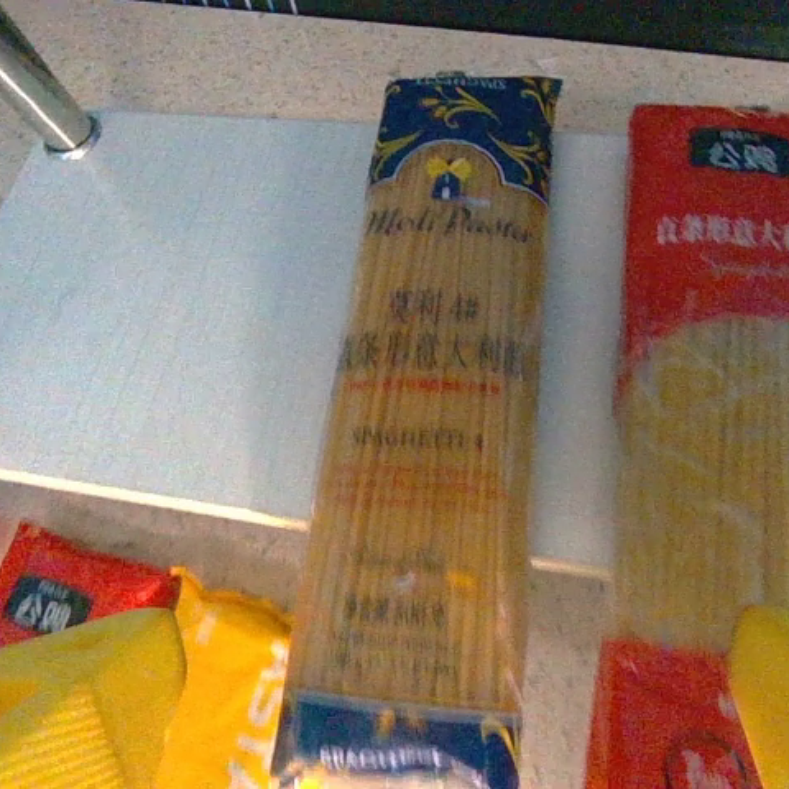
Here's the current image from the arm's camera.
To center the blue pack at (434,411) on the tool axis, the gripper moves 5 mm left and 30 mm down.
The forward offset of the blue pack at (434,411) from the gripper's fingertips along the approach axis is 131 mm.
